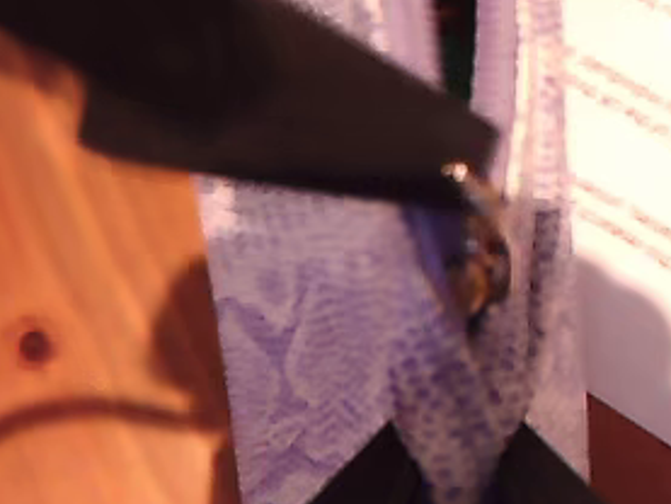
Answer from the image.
1. Tell me the distance from the camera to pixel (144, 265). [cm]
21.3
2. Compute the depth of pixel (572, 178) in camera coordinates. [cm]
20.3
3. Camera distance of pixel (90, 202), in cm?
21.7
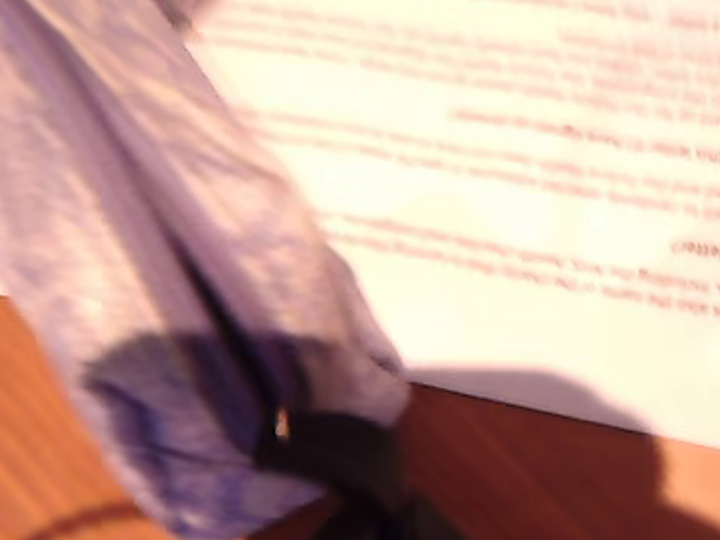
4. Tell me the distance from the camera to pixel (371, 29). [cm]
21.9
5. Compute the depth of pixel (714, 272) in camera coordinates. [cm]
19.1
6. Camera distance of pixel (700, 443), in cm?
18.3
